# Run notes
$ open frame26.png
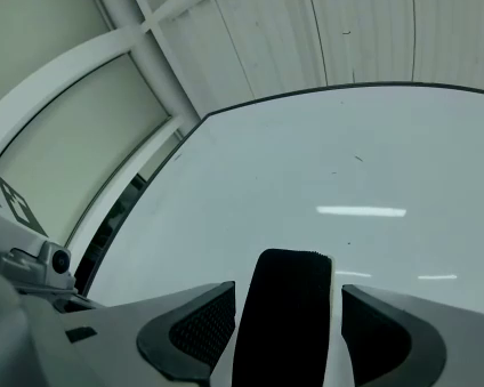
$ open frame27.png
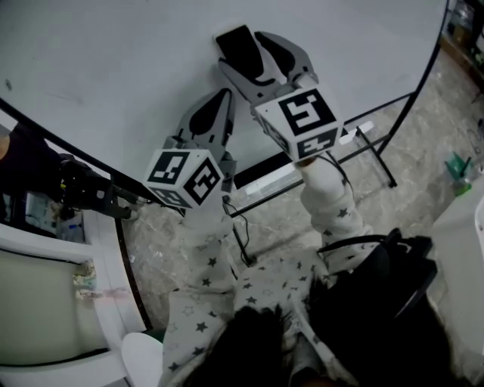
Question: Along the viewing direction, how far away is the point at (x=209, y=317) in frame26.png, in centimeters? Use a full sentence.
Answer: The camera sees the point at (x=209, y=317) in frame26.png at a depth of 7.6 centimetres.

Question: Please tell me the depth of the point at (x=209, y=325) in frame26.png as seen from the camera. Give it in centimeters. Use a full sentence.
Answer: The depth of the point at (x=209, y=325) in frame26.png is 7.5 centimetres.

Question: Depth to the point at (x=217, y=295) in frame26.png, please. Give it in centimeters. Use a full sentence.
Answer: The camera sees the point at (x=217, y=295) in frame26.png at a depth of 8.5 centimetres.

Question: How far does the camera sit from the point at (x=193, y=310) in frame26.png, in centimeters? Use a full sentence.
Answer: In camera coordinates, the point at (x=193, y=310) in frame26.png has a depth of 6.7 centimetres.

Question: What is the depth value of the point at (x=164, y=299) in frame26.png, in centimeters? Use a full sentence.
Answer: Along the camera's viewing axis, the point at (x=164, y=299) in frame26.png is 7.6 centimetres out.

